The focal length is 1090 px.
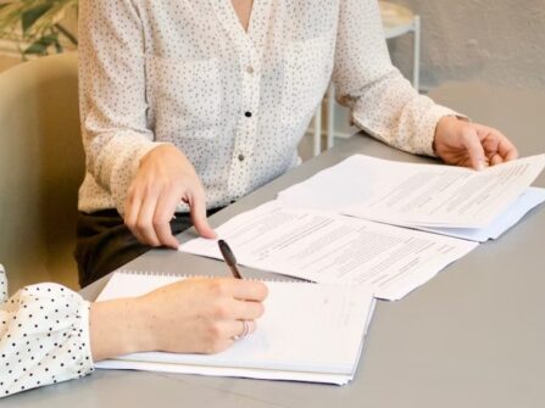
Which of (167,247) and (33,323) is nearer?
(33,323)

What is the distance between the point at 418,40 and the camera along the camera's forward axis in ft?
9.18

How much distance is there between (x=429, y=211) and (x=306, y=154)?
171 cm

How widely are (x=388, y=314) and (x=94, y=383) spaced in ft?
1.03

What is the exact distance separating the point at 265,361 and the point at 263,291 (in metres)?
0.08

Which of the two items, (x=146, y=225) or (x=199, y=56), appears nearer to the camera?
(x=146, y=225)

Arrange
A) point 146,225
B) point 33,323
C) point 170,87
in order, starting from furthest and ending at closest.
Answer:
point 170,87 → point 146,225 → point 33,323

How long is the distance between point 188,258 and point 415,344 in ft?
1.02

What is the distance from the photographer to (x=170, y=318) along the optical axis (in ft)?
3.35

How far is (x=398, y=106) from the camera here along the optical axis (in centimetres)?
167

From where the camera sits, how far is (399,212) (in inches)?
54.0

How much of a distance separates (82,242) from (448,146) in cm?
55

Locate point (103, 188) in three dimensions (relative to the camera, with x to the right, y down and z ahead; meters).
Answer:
(-0.24, -0.02, 1.53)

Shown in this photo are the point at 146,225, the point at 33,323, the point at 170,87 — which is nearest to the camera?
the point at 33,323

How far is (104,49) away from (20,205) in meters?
0.28

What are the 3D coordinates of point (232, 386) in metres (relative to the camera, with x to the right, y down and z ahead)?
(-0.04, 0.16, 0.98)

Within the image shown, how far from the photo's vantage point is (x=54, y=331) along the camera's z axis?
100 centimetres

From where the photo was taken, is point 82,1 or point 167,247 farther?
point 82,1

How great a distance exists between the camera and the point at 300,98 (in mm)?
1657

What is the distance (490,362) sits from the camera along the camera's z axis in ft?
3.35

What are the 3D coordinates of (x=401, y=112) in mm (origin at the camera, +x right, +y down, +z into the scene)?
(195, -138, 1653)

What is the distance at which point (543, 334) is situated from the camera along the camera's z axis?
107 cm

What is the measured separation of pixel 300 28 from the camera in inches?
64.4
